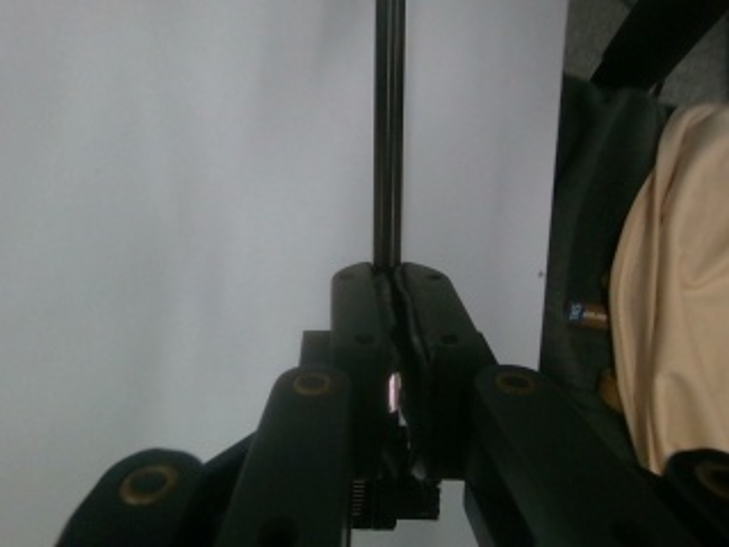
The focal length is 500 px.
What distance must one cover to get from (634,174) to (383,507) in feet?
0.904

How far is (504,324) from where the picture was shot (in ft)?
0.671

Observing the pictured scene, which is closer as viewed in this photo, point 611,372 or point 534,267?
point 534,267

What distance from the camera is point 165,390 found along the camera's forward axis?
0.564 ft

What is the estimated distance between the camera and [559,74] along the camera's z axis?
24.1 centimetres

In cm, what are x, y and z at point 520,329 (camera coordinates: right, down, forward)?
(6.3, 2.3, 20.5)

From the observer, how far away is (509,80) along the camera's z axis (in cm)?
23.4

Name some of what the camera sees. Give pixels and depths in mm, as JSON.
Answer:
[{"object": "stick", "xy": [386, 137], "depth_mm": 108}]

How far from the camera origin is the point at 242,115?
202mm

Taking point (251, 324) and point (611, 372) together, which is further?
point (611, 372)

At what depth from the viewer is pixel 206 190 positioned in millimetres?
192

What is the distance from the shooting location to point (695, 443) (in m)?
0.237

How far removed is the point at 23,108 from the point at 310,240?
4.80 inches

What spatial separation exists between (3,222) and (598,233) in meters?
0.290

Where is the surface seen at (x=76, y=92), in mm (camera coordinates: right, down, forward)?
(-114, -72, 189)

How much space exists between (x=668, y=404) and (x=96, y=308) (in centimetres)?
25.3

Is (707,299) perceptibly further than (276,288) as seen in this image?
Yes

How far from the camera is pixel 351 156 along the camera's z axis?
20.8 centimetres
